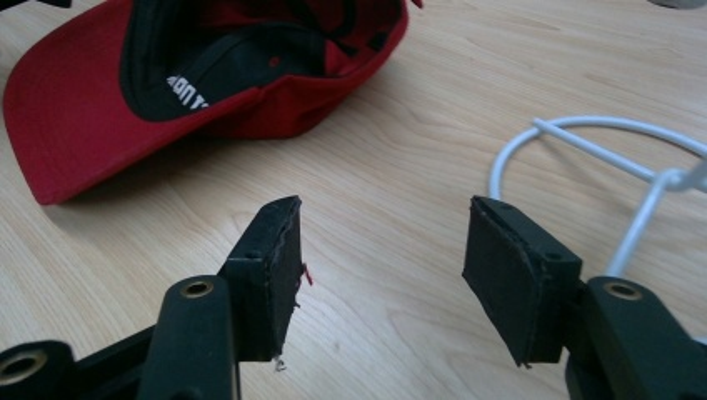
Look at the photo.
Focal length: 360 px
Give a pixel on the cap, and its distance along the optical axis in inches. (207, 92), 9.4 in
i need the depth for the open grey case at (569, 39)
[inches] This image doesn't seem to have an open grey case in it.
Checking: how far is the spot at pixel (249, 304) from my camera right now in inches? 2.8 in, roughly.
Judge whether the spot at pixel (646, 220) lies more than 4 in away from the camera. Reply YES or NO. YES.
